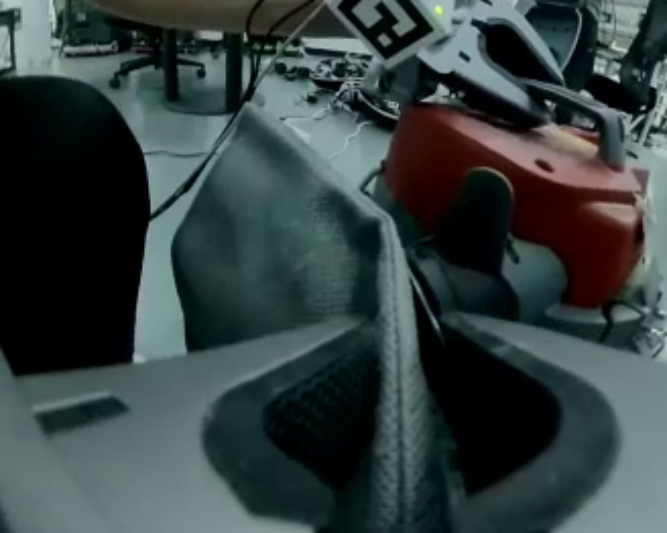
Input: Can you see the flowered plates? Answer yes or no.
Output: no
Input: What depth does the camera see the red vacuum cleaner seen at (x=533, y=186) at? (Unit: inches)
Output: 5.5
